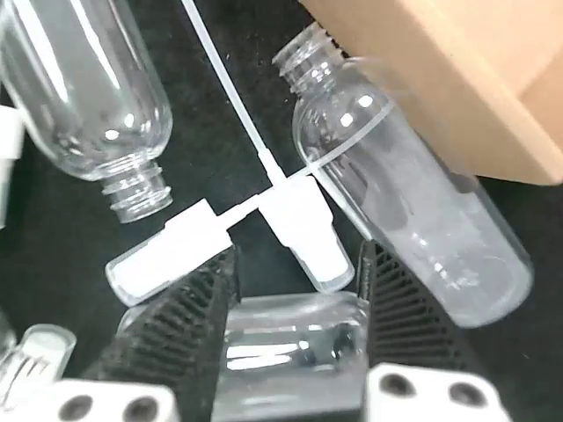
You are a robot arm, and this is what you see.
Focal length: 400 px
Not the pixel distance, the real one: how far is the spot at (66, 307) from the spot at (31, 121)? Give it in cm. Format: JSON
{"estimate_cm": 7.3}
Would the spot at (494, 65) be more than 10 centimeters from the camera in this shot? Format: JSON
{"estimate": true}
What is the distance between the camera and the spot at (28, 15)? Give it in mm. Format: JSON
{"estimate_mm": 108}
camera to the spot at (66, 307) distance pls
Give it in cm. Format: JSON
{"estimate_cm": 15.3}
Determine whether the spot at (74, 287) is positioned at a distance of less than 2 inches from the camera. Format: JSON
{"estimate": false}
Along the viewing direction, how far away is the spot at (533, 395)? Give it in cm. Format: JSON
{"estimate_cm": 18.7}
